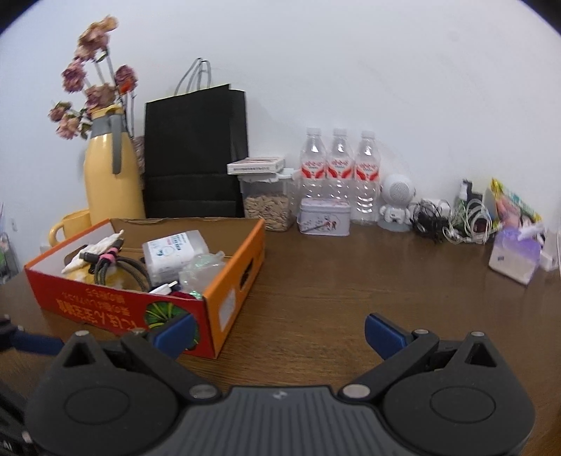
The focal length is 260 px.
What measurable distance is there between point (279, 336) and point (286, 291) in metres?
0.089

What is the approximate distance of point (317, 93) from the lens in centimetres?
53.8

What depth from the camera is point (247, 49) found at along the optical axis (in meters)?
0.512

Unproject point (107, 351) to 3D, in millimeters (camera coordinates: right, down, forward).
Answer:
(-60, 34, 70)

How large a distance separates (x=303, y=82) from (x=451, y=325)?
23.23 inches

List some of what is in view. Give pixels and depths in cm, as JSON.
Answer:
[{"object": "box", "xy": [224, 281], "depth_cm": 23.3}]

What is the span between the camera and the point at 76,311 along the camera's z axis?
23.8cm

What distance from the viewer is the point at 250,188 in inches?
21.06

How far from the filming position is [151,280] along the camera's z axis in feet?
0.974

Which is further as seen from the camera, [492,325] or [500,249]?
[500,249]

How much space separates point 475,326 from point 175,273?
38.0 centimetres

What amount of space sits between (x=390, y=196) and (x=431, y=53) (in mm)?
415

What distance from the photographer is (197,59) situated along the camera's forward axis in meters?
0.536

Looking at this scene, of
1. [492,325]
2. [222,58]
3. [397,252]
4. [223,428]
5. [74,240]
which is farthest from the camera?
[222,58]

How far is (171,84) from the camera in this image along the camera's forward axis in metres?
0.575

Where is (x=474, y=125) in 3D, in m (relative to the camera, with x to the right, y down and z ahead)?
(0.501, -0.332, 0.477)

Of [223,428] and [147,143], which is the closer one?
[223,428]

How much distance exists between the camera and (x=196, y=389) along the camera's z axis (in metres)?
0.056
